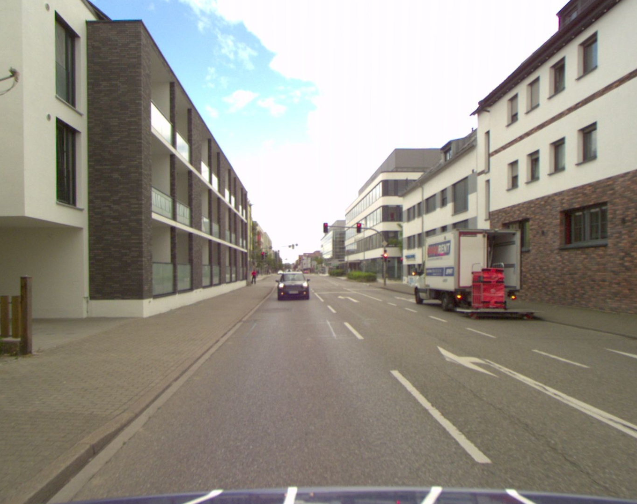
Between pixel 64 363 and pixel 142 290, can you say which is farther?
pixel 142 290

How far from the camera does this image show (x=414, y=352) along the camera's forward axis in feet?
27.3

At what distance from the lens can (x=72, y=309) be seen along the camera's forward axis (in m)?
12.6

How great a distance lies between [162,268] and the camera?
50.4ft

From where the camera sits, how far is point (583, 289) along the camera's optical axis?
50.3ft

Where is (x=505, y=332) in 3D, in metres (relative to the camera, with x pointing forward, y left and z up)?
(11.51, -4.87, -2.14)

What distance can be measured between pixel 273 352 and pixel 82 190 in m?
8.49

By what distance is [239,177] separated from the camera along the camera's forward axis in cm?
3596

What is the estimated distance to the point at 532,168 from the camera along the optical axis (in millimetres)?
19058

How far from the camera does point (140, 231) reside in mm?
13079

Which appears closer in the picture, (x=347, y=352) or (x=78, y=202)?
(x=347, y=352)

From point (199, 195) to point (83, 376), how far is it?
1551cm

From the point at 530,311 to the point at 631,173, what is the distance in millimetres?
5400

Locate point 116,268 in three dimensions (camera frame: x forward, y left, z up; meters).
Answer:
(12.96, 6.38, -0.53)

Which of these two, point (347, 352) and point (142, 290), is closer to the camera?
point (347, 352)

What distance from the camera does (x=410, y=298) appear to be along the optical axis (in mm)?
25134

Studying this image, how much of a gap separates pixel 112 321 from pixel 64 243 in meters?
2.81

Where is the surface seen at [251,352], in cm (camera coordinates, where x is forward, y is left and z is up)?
(868, 145, -210)

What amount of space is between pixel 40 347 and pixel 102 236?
5.06 meters

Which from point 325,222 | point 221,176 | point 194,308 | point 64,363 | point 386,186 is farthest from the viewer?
point 386,186

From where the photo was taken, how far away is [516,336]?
10.7m

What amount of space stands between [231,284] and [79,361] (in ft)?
75.7

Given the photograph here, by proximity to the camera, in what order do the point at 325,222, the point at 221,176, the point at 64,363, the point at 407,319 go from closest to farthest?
the point at 64,363 → the point at 407,319 → the point at 221,176 → the point at 325,222
